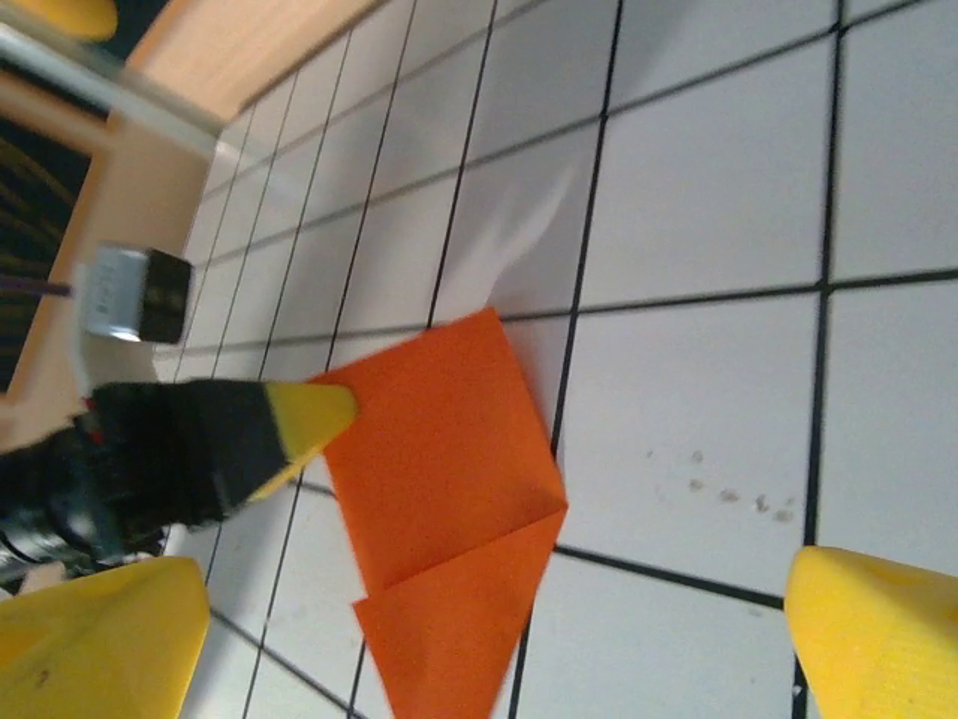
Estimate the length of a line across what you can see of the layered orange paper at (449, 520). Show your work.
Physical size ≈ 9.2 cm
Opposite edges: (351, 539), (564, 498)
Apparent size = √((564 - 351)² + (539 - 498)²) = 217 px
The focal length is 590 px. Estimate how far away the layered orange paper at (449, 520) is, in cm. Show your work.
Depth = focal length × physical size / apparent size = 590 × 9.2 / 217 = 25.0 cm
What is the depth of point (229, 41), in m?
0.631
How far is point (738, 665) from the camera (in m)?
0.178
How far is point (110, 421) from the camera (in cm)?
22.4
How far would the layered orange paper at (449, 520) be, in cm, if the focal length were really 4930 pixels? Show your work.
Depth = focal length × physical size / apparent size = 4930 × 9.2 / 217 = 209.0 cm
